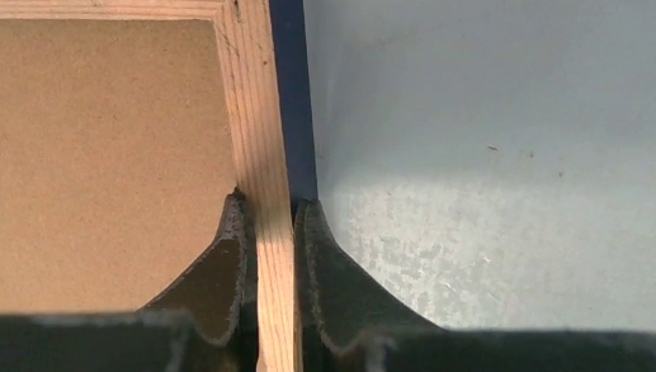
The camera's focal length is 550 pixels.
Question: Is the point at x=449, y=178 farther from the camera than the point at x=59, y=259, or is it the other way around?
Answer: The point at x=59, y=259.

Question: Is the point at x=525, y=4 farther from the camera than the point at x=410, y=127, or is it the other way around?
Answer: The point at x=410, y=127.

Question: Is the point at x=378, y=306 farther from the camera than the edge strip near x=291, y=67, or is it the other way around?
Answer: The edge strip near x=291, y=67.

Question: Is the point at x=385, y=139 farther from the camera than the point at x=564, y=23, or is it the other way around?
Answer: The point at x=385, y=139.

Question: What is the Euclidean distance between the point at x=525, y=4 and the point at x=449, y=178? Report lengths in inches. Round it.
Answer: 2 inches.

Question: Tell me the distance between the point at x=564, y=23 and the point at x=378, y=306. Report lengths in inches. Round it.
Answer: 3 inches.

